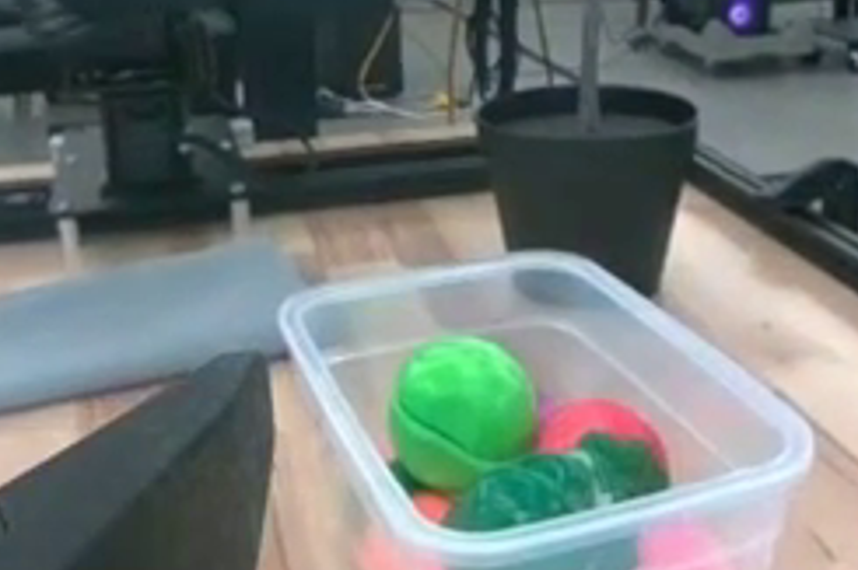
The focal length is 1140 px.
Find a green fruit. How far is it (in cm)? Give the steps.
Location: (464, 403)
Edges: (390, 416), (534, 416)
Span in pixels = 534 - 390 = 144 px
Real span ≈ 4.7 cm
Distance from the camera = focal length * real span / span in pixels = 1140 * 4.7 / 144 = 37.2 cm
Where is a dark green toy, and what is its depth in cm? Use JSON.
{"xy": [583, 480], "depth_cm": 30.8}
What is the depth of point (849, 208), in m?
0.716
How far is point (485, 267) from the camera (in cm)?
44.2
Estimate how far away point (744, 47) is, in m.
4.958
